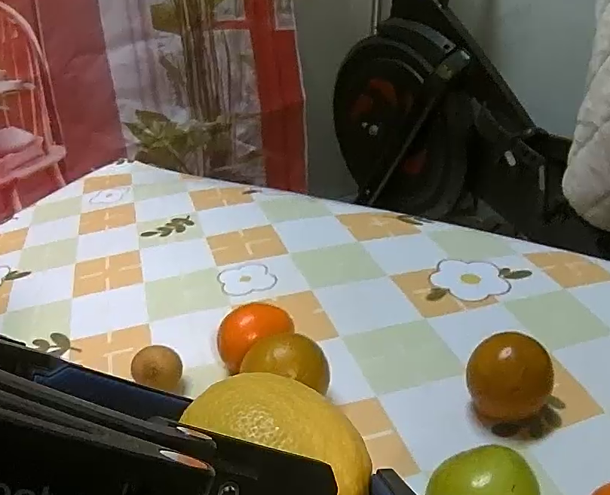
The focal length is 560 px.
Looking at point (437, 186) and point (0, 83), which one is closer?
point (0, 83)

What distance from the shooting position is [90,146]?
0.973m

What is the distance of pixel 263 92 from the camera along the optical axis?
3.673 feet

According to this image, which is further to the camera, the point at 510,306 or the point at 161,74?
the point at 161,74

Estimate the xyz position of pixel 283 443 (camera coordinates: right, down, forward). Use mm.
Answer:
(-5, 48, 134)

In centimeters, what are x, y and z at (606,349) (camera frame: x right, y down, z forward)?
(18.4, 5.5, 30.4)

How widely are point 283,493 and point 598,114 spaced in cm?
72.6

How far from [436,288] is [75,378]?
0.270 m

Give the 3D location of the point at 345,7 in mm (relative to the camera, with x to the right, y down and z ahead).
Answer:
(119, -686, 1494)

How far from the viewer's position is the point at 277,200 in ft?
1.695

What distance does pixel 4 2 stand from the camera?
0.784 m

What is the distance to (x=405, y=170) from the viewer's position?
1.340m

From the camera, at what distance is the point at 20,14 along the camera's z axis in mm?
809

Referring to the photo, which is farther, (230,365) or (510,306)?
(510,306)

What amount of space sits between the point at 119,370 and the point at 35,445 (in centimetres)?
27.2

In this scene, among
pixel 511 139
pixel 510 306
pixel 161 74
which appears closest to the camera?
pixel 510 306

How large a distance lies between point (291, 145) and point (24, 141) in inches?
21.58

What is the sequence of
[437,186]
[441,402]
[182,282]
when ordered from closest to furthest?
[441,402], [182,282], [437,186]

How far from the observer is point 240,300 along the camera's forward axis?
1.221ft

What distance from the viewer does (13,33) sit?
814 mm

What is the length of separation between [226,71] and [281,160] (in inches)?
9.26

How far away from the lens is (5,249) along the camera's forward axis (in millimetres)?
482

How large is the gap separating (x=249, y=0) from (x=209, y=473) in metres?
1.091
